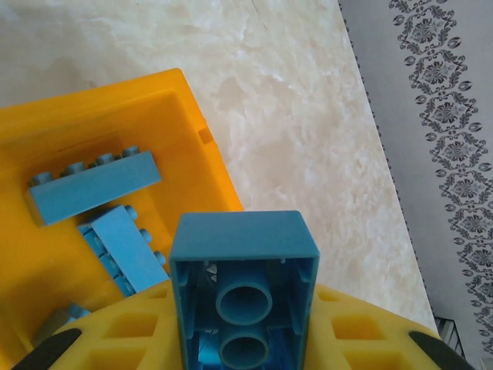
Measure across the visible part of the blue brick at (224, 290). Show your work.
Real span ≈ 2.9 cm
Edges: (173, 290), (313, 290)
Span in the image = 313 - 173 = 140 px
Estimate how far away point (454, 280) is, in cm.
51.0
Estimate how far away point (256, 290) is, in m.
0.075
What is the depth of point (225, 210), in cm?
15.6
